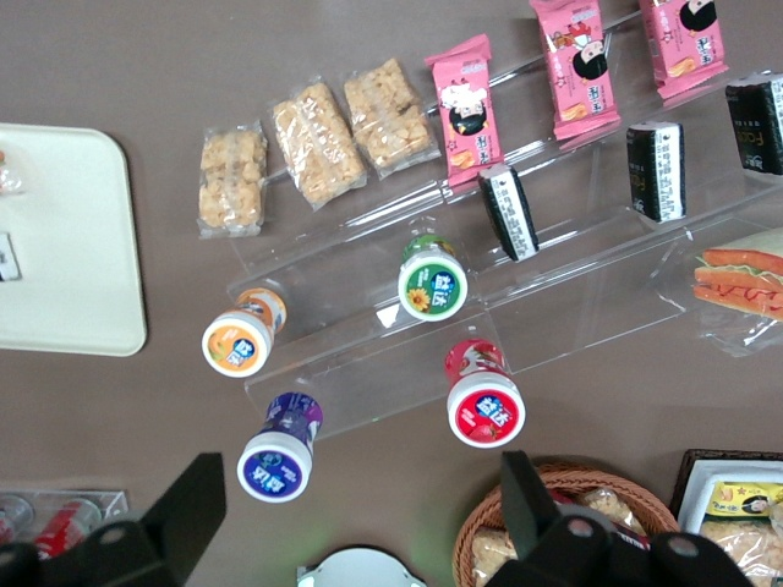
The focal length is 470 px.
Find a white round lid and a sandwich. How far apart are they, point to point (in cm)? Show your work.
White round lid: pixel (275, 461), depth ≈ 35.2 cm
Sandwich: pixel (740, 275), depth ≈ 34.5 cm
Offset in the image plane ≈ 37.2 cm
Depth offset = 35.2 - 34.5 = 0.7 cm
Distance = √(offset in the image plane² + depth offset²) = √(37.2² + 0.7²) = 37.2 cm
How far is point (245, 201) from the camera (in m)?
0.469
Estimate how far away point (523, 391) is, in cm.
58.7
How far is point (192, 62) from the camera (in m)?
0.480
